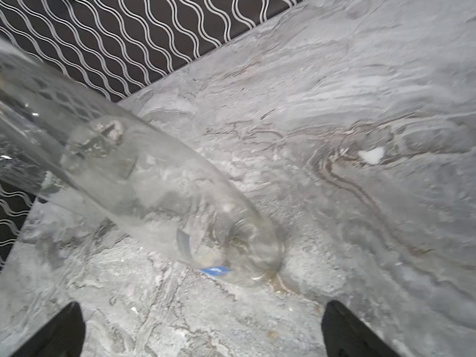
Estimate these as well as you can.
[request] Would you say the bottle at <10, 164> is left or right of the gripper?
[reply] Left for the bottle at <10, 164>.
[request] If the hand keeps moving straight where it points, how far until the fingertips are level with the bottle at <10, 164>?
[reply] About 23.2 centimetres, forward only.
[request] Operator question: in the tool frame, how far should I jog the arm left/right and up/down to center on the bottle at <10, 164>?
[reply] You'd move 25.3 centimetres to the left and 5.1 centimetres down.
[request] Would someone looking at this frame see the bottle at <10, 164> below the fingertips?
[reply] No.
